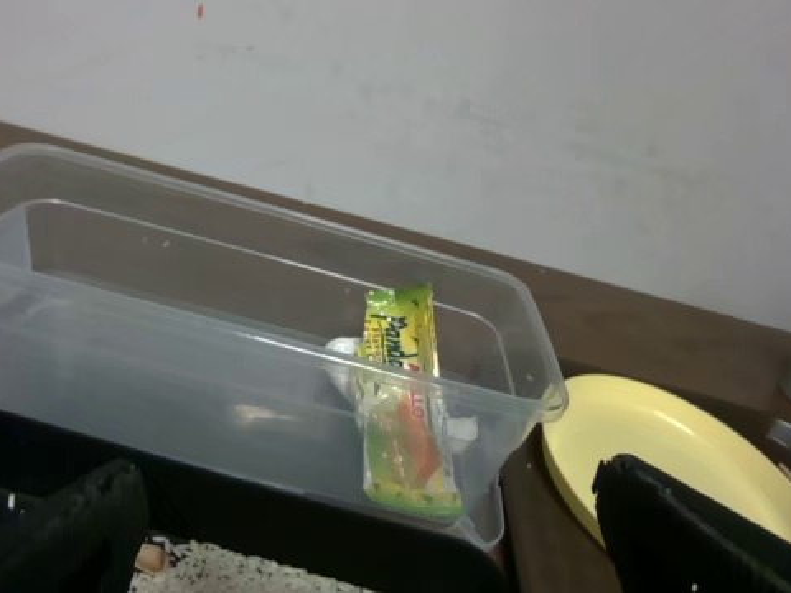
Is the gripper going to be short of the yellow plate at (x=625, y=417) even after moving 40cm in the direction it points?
nope
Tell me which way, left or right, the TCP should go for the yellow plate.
right
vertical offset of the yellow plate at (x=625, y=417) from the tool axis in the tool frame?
19.0cm down
